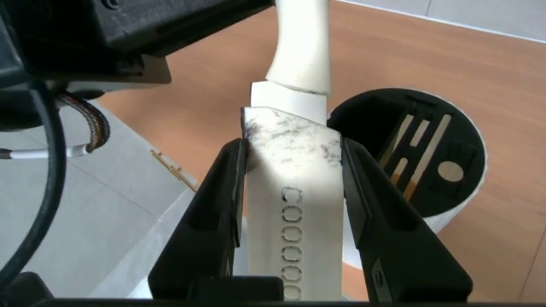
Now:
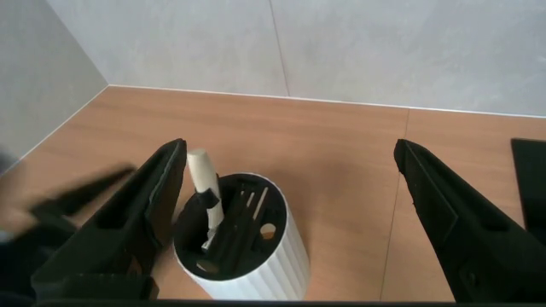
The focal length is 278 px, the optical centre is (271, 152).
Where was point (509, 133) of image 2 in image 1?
out of view
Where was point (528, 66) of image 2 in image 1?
out of view
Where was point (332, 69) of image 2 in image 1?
out of view
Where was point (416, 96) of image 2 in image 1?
out of view
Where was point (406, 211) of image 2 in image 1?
out of view
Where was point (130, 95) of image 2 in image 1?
out of view
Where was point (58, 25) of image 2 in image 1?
out of view
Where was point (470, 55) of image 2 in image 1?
out of view
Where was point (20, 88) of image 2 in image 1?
out of view
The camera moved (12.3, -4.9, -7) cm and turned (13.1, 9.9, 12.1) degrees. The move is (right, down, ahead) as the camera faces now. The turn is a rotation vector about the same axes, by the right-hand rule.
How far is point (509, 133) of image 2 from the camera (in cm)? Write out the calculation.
Same point in image 1: out of view, so can't triangulate
Depth ~ 59.3 cm
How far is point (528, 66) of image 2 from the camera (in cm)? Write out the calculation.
Same point in image 1: out of view, so can't triangulate
Depth ~ 52.4 cm
